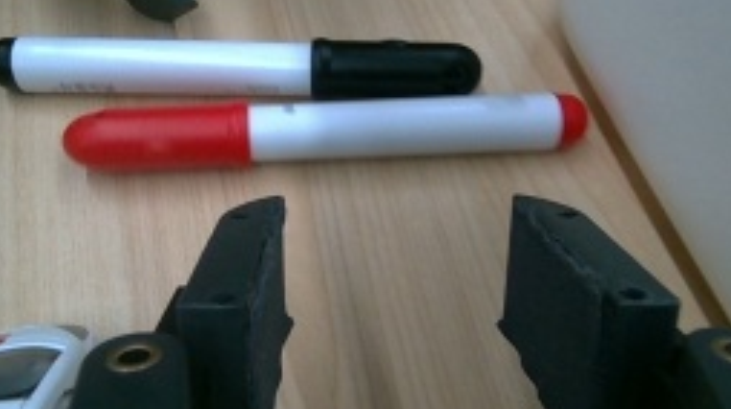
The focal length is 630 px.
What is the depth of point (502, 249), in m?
0.160
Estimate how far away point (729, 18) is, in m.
0.121
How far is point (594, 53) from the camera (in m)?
0.170
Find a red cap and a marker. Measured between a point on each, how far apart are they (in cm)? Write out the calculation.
Red cap: pixel (119, 139), depth ≈ 15.8 cm
Marker: pixel (208, 136), depth ≈ 16.0 cm
Difference in the image plane ≈ 2.2 cm
Depth difference = 16.0 − 15.8 = 0.2 cm
Straight-line distance = √(difference in the image plane² + depth difference²) = √(2.2² + 0.2²) = 2.2 cm
